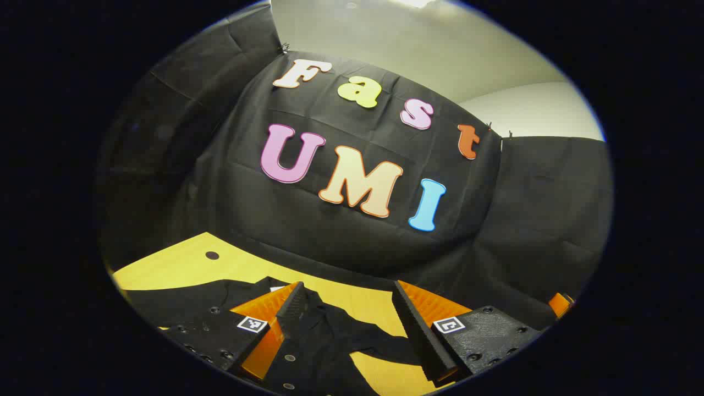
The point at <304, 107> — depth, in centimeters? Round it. About 77 cm
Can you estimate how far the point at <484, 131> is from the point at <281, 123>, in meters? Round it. About 1.27 m
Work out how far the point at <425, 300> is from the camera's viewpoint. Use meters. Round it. About 0.10 m
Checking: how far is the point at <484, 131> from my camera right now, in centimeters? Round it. About 84 cm
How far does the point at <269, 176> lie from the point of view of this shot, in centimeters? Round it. About 77 cm
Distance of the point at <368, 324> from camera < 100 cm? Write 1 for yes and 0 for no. 1
